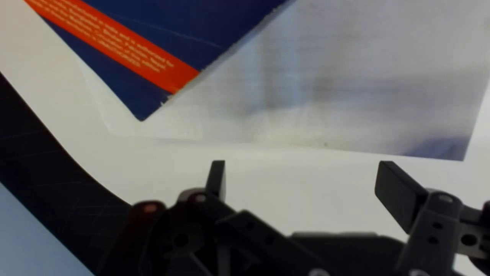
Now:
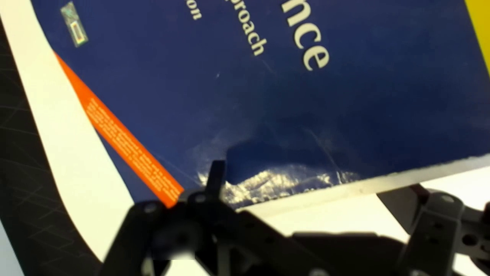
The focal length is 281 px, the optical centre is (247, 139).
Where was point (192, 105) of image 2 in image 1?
out of view
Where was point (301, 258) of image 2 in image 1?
on the gripper
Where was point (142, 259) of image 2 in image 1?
on the gripper
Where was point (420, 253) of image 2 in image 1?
on the gripper
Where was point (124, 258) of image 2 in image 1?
on the gripper
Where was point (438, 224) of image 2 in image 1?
on the gripper
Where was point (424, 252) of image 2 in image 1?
on the gripper
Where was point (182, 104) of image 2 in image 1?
out of view
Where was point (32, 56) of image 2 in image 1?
out of view
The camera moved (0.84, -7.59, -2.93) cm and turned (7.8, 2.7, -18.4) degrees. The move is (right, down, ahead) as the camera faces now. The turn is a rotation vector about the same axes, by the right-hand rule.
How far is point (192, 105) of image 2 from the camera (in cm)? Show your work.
Same point in image 1: out of view, so can't triangulate
Estimated depth ≈ 16.7 cm
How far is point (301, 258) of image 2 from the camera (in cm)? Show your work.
Same point in image 1: it moves with the camera, so can't triangulate
Estimated depth ≈ 7.5 cm
